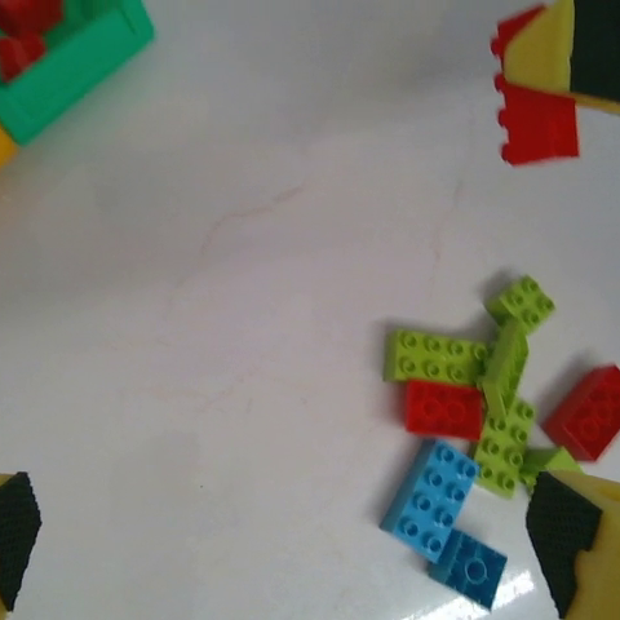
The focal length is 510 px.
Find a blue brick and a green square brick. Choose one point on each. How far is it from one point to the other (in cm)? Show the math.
Blue brick: pixel (429, 500), depth ~ 29.3 cm
Green square brick: pixel (417, 354), depth ~ 32.0 cm
Offset across the image ~ 8.2 cm
Depth offset = 32.0 - 29.3 = 2.7 cm
Distance = sqrt(offset across the image**2 + depth offset**2) = sqrt(8.2**2 + 2.7**2) = 8.6 cm
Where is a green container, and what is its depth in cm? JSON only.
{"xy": [98, 32], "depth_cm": 30.9}
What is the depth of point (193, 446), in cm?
29.8
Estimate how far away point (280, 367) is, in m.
0.320
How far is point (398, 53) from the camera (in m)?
0.405
